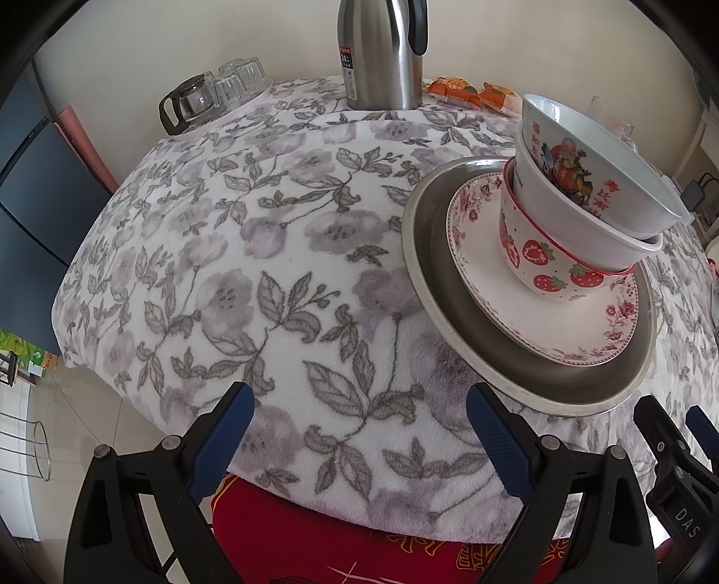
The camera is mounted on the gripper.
The surface at (248, 368) is at a depth of 209 millimeters.
Measured from the camera, the surface at (380, 252) is 240 millimeters away.
The surface at (582, 384) sits 128 millimeters from the camera.
The estimated distance from the surface at (248, 368) to the surface at (149, 384) is 121 millimeters.
The distance separating the surface at (582, 384) and the surface at (143, 359) is roughly 380 millimeters.
The depth of the surface at (143, 359) is 221 millimeters.
Taking depth into account, the surface at (311, 517) and the surface at (380, 252) are 225 millimeters apart.
The surface at (446, 501) lies at roughly 152 millimeters from the camera.
